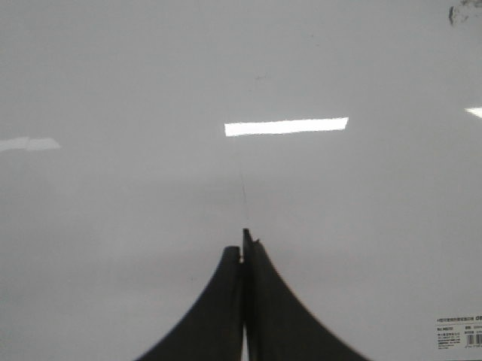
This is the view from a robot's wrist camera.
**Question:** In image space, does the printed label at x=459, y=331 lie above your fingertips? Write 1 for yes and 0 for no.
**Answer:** 0

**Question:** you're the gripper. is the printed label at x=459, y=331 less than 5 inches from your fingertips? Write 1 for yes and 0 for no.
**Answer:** 0

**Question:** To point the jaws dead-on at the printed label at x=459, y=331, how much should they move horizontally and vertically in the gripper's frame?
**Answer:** right by 6.5 inches, down by 5.7 inches

